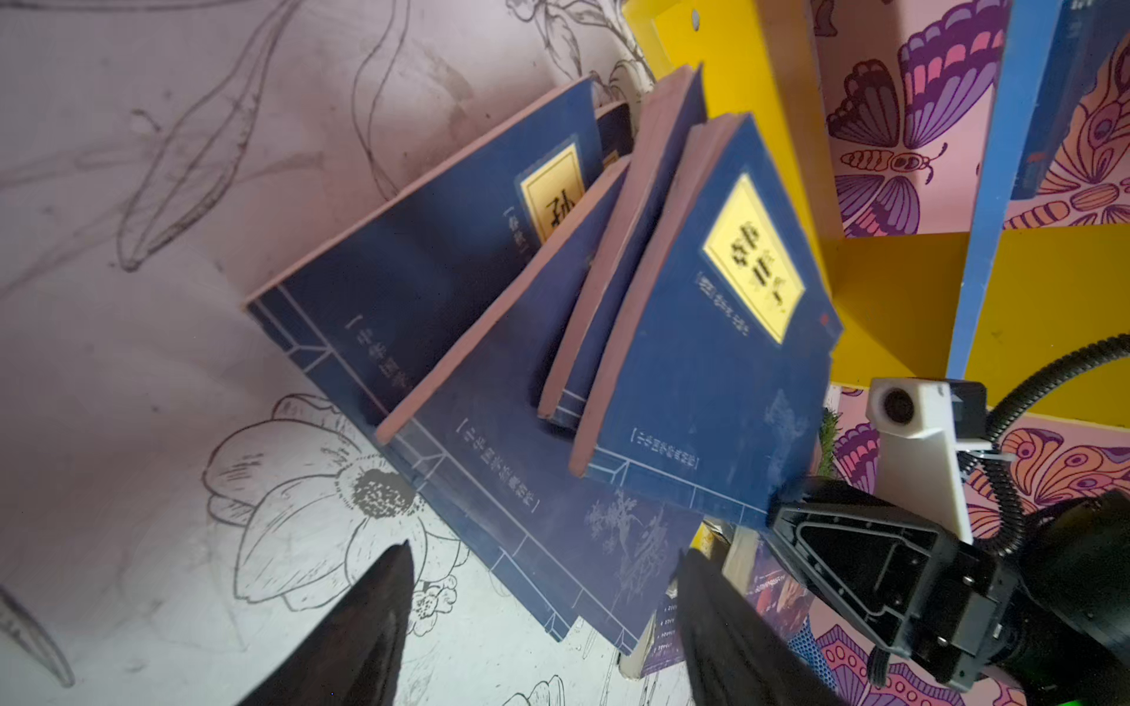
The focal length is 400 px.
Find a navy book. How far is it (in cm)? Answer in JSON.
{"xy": [366, 312], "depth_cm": 10.6}
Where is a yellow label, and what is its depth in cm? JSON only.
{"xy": [743, 246], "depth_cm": 15.8}
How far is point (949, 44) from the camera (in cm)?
40.4
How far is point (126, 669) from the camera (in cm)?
9.5
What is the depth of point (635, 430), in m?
0.14
